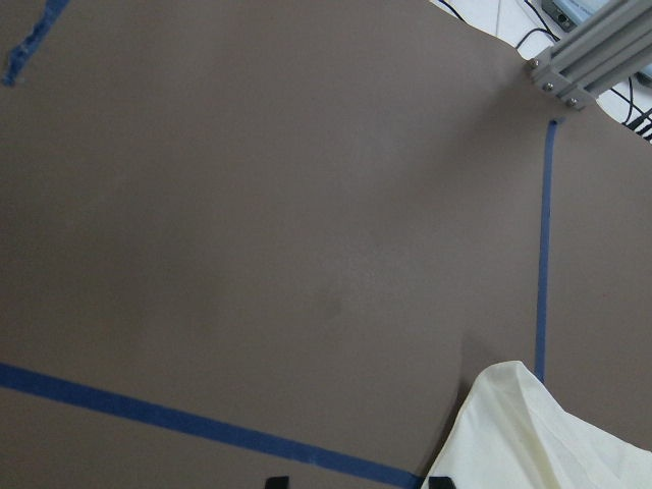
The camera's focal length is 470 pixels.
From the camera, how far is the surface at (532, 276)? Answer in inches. about 15.2 in
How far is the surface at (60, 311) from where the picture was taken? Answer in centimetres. about 23.6 cm
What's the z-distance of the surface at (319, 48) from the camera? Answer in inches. about 14.3 in
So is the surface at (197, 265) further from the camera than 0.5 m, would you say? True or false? false
